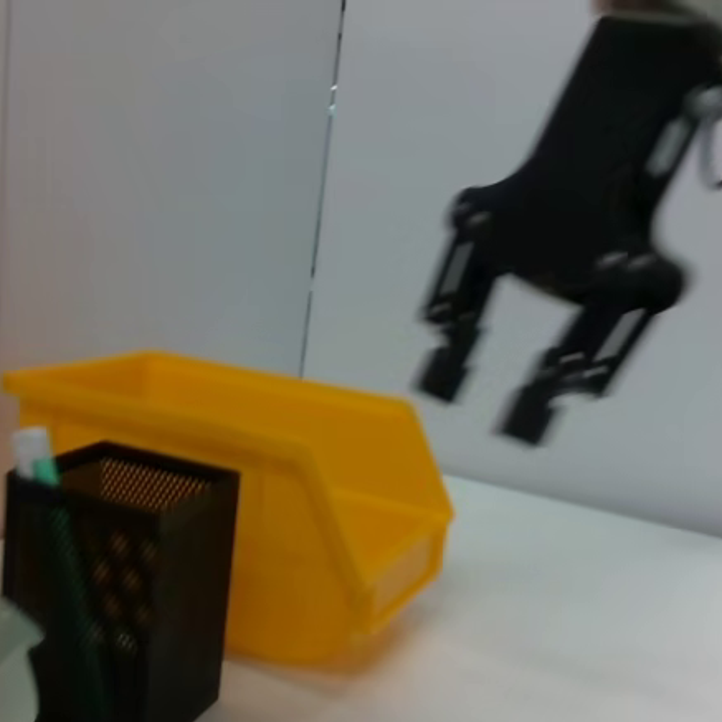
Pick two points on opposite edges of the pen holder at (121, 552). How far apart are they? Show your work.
Physical span ~ 9.5 cm
Edge pixels: (5, 594), (225, 615)
Apparent span = sqrt((225 - 5)**2 + (615 - 594)**2) = 221 px
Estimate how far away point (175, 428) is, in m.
0.49
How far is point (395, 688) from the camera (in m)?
0.49
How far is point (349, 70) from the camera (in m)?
0.90
